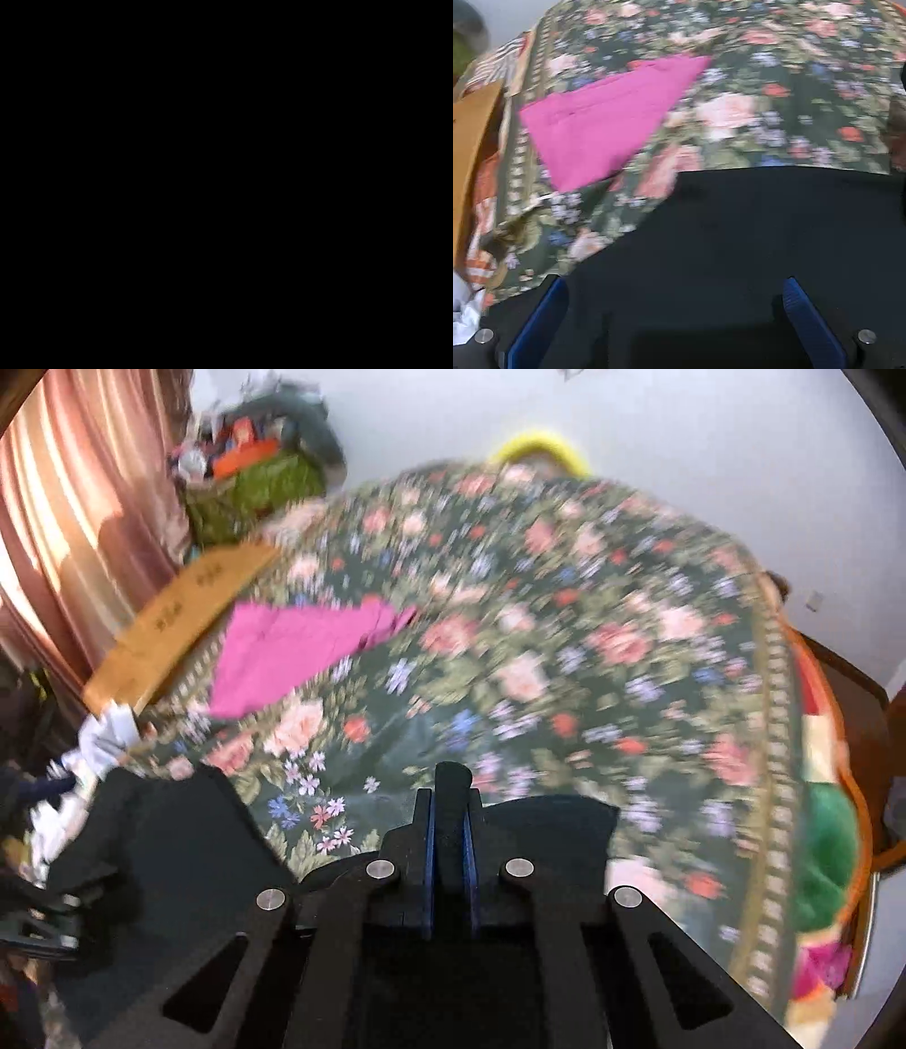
What's the range from the camera to the point at <600, 120>?
(1) 341 mm
(2) 181 mm
(3) 642 mm
(1)

How much further from the camera does the folded pink garment at <606, 121> appear to be than the floral bedspread at <765, 44>?
(1) 162 mm
(2) 79 mm
(3) 55 mm
(4) 113 mm
(3)

What's nearer the camera in this picture, the point at <676, 62> or the point at <671, 364>?
(1) the point at <671, 364>
(2) the point at <676, 62>
(1)

Is the gap between the camera and the point at <887, 244> smaller than 76 mm?
(1) Yes
(2) No
(2)

What's the distance to the point at <632, 66> from the camera position?
(1) 426 mm
(2) 2331 mm
(3) 751 mm
(4) 1323 mm
(1)

Check if the point at <518, 12> is closer to camera than the point at <869, 32>.
(1) No
(2) Yes
(1)

Measure the straight-line distance from the folded pink garment at <606, 121> to the point at <518, 12>.
(1) 2063 mm
(2) 817 mm
(3) 1298 mm
(4) 514 mm
(3)

